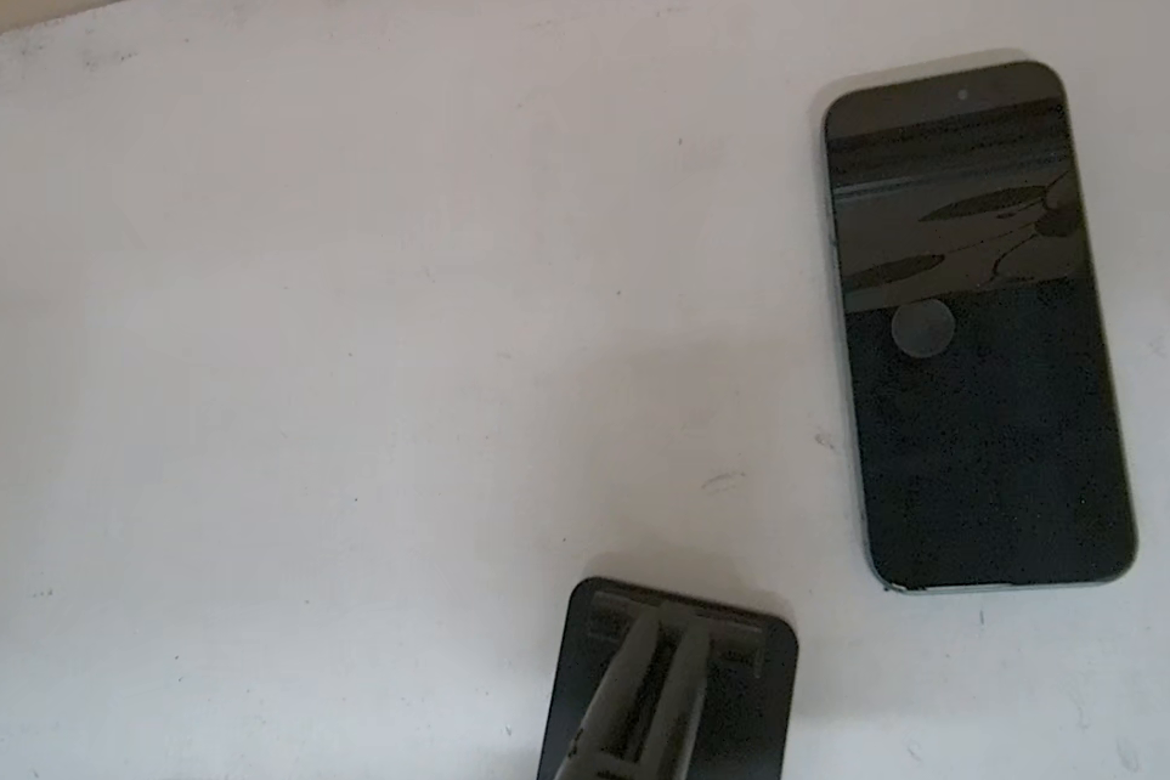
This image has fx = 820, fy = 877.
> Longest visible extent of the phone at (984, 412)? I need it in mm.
My estimate is 148 millimeters.
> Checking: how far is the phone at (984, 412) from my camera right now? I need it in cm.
The camera is 24.0 centimeters from the phone at (984, 412).
